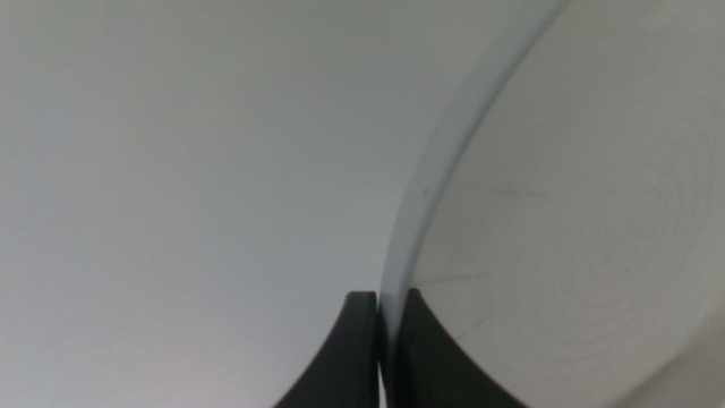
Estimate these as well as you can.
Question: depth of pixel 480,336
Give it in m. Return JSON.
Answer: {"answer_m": 0.14}

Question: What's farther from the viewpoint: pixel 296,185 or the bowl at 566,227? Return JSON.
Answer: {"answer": "pixel 296,185"}

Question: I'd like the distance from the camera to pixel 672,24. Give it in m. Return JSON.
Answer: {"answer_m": 0.11}

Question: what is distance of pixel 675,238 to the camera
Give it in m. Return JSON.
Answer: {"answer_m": 0.15}

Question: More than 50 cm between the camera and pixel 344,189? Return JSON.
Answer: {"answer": false}

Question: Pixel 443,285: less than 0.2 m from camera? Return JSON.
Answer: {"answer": true}

